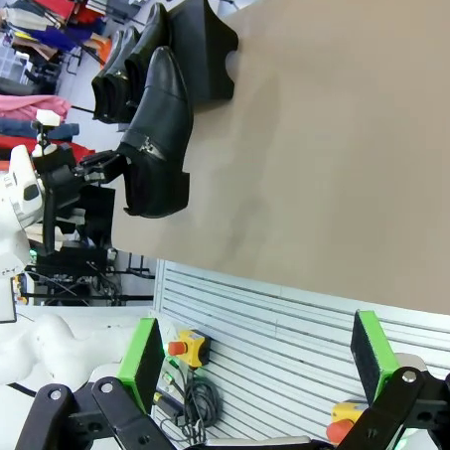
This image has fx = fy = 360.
* **the shoe located at (155, 140) grip opening:** 4 inches
* **depth of the shoe located at (155, 140):** 21 inches
